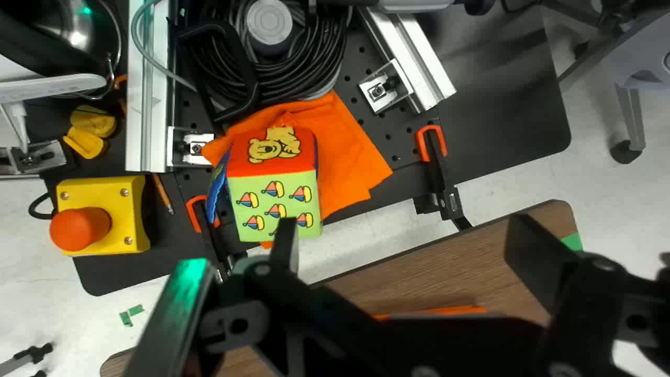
Give a pixel on the picture cube, and its distance along the optical axis in meters.
Answer:
x=274, y=202, 0.36 meters
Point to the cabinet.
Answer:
I can't answer that: there isn't a cabinet in the photo.
